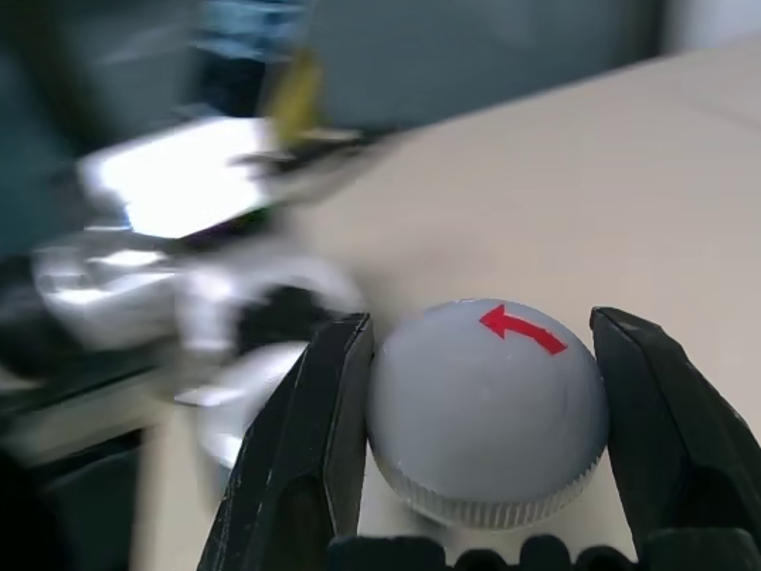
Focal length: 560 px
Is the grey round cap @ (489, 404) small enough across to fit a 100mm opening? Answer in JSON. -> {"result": true}
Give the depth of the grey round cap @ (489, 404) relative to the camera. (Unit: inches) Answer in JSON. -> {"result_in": 4}
